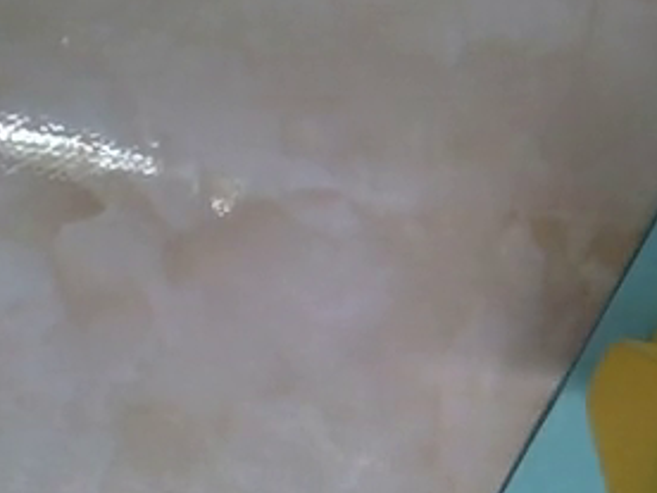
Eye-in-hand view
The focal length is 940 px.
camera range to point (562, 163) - 0.188 m.
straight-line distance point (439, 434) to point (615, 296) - 0.050 m.
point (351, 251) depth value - 0.171 m.
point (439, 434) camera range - 0.187 m.
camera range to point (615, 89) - 0.191 m.
